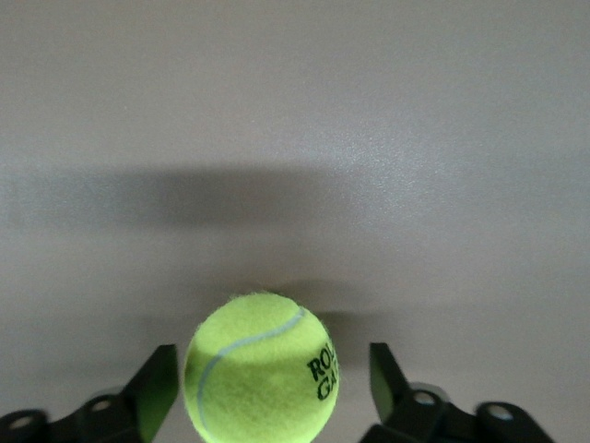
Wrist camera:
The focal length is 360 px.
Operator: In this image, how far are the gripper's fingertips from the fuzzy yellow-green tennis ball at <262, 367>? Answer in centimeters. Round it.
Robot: 3 cm
